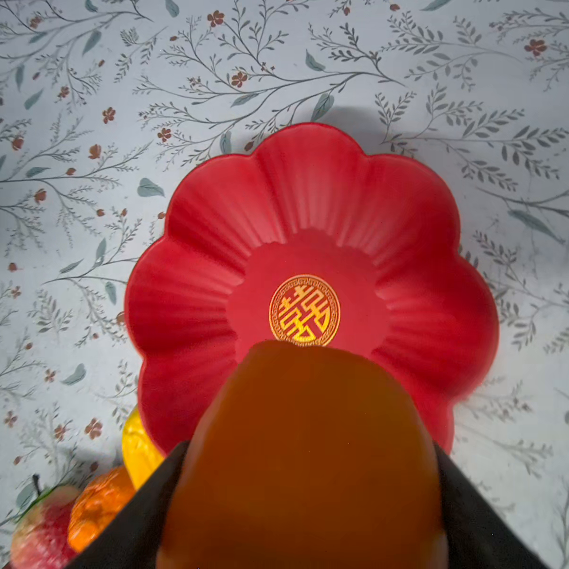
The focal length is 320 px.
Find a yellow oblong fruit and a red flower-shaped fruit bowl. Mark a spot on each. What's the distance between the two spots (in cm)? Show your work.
Yellow oblong fruit: pixel (143, 457), depth: about 22.9 cm
Red flower-shaped fruit bowl: pixel (304, 250), depth: about 27.1 cm
Gap in the image plane: about 18.3 cm
Depth gap = 27.1 - 22.9 = 4.2 cm
Total distance = sqrt(gap in the image plane^2 + depth gap^2) = sqrt(18.3^2 + 4.2^2) = 18.8 cm
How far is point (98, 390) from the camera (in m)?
0.29
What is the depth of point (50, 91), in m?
0.36
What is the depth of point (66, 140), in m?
0.34
